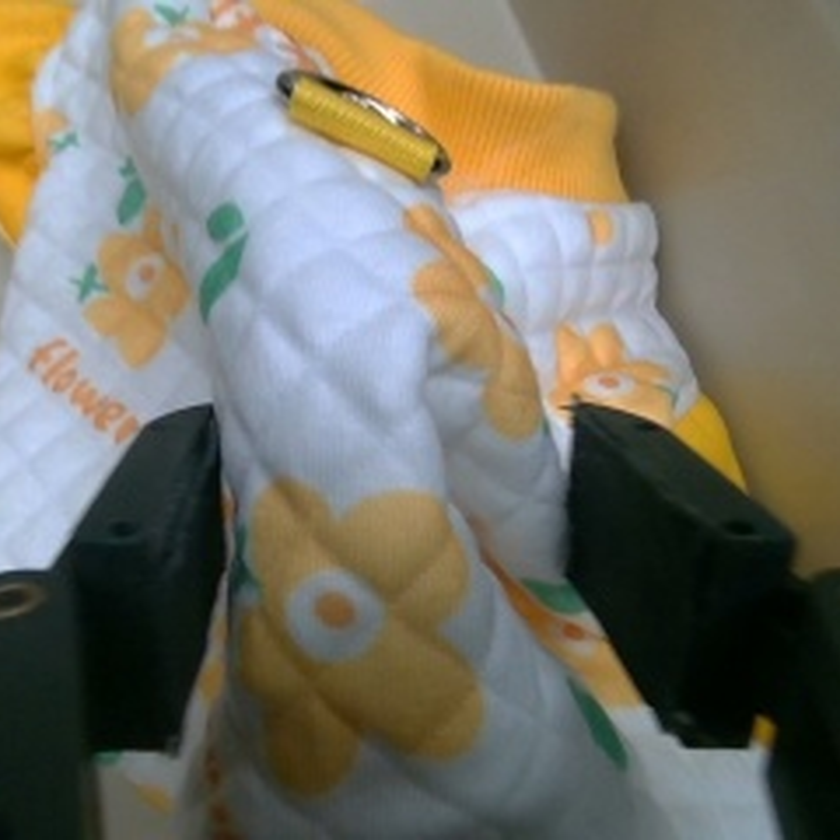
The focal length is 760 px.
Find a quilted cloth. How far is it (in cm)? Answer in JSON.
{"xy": [393, 316], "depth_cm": 7.4}
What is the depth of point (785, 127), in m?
0.13
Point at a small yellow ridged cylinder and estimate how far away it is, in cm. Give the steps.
Pixel: (327, 113)
Edge pixels: (291, 93), (432, 163)
Size in pixels = sqrt((432 - 291)**2 + (163 - 93)**2) = 157 px
Actual size ~ 2.0 cm
Distance from the camera = focal length * actual size / size in pixels = 760 * 2.0 / 157 = 9.7 cm
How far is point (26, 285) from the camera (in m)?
0.15
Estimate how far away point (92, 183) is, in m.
0.16
